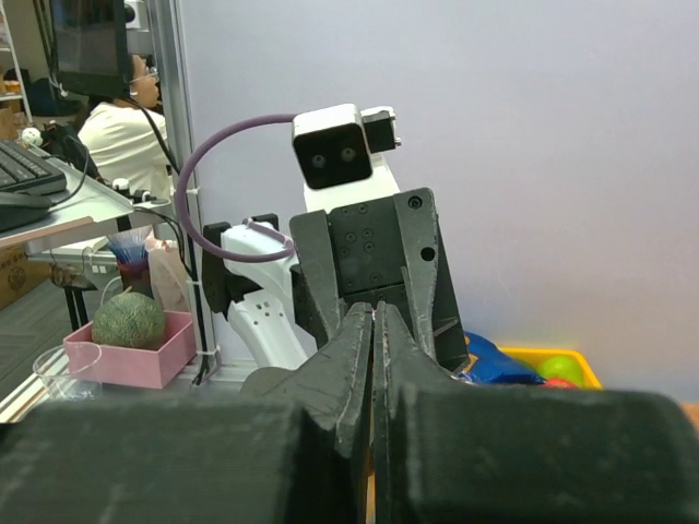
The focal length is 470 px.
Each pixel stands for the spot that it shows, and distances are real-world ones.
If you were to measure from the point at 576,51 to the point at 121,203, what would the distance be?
2.036 ft

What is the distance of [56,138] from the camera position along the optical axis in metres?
0.758

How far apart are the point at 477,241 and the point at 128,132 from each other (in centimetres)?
99.9

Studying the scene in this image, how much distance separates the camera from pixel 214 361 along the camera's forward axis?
0.855m

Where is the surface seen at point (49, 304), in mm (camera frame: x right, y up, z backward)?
(-1724, -242, -2773)

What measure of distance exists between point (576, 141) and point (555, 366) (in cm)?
36.9

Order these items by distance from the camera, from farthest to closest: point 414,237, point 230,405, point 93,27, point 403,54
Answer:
point 403,54, point 93,27, point 414,237, point 230,405

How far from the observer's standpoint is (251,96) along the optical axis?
0.703 meters

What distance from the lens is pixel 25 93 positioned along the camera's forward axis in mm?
4124

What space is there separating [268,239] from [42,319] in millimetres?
2628

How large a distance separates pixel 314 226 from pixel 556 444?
9.19 inches

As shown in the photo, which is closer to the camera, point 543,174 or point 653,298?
point 543,174

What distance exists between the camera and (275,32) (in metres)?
0.665

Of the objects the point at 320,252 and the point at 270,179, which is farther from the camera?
the point at 270,179

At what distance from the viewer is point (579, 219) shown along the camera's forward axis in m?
0.727

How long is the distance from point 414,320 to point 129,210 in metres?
0.401

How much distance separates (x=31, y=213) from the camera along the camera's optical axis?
0.477m

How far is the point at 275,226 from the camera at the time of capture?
606 millimetres

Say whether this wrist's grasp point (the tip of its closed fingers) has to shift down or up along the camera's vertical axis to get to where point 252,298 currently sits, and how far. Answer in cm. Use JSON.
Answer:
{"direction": "down", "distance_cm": 2.8}

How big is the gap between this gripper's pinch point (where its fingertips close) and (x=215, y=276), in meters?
0.473

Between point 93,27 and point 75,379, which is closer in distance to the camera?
point 93,27

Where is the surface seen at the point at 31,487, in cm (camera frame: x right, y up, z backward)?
(-2.1, -1.5, -3.2)

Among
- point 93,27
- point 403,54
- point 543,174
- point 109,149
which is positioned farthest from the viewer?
point 109,149

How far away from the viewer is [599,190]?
27.79 inches

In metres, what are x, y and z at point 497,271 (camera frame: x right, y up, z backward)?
(0.249, -0.015, -0.776)

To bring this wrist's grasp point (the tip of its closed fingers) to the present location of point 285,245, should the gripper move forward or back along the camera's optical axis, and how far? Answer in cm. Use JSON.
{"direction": "forward", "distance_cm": 35.6}

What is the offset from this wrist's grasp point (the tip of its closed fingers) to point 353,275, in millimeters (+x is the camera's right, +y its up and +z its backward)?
(1, 9, -115)
